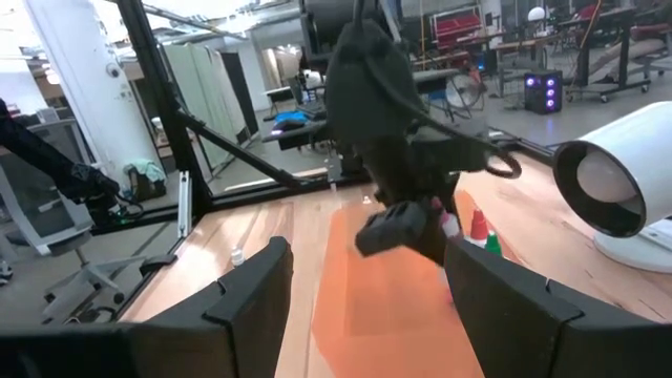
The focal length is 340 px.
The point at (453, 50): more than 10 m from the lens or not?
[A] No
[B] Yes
[A]
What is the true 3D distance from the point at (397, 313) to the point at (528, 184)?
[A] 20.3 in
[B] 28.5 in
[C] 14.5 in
[C]
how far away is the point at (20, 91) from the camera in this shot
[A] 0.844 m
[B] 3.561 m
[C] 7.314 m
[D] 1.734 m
[B]
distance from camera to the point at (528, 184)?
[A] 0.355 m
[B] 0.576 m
[B]
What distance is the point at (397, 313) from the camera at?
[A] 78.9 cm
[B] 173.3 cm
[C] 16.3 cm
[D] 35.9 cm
[D]
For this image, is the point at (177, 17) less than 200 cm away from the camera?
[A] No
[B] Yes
[A]
